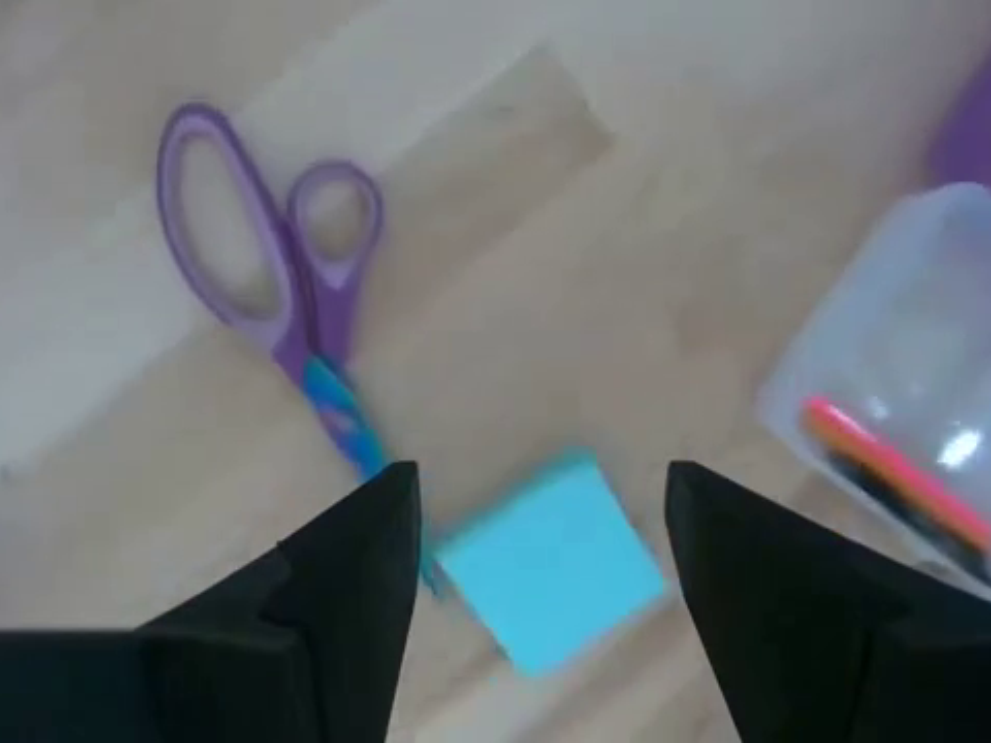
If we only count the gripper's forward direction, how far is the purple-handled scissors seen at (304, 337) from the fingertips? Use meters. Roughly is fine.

0.14 m from the fingertips.

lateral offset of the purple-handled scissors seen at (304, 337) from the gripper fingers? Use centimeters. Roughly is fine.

8 cm to the left, more or less.

